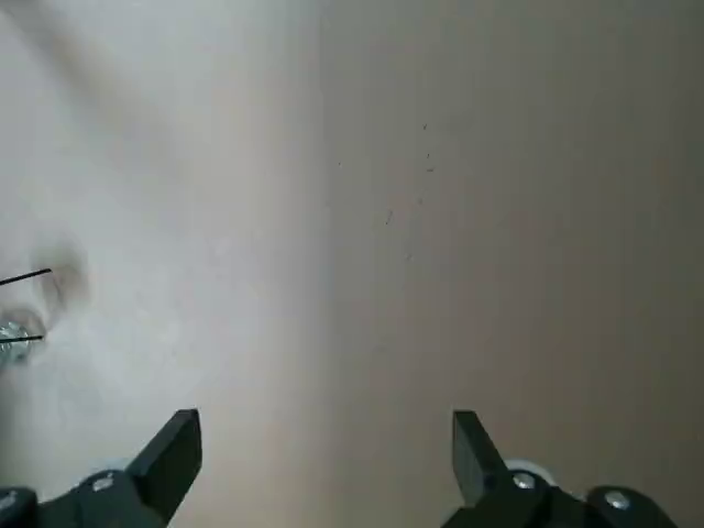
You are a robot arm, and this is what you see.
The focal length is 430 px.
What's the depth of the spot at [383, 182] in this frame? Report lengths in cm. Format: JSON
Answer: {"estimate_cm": 56.5}
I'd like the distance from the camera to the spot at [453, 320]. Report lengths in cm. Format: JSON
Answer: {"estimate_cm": 58.0}
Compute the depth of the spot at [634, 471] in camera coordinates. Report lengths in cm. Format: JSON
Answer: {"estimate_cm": 58.0}
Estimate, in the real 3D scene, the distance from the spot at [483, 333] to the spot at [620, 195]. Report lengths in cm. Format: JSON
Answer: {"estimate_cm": 24.7}
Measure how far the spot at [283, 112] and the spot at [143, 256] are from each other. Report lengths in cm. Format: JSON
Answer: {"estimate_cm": 28.9}
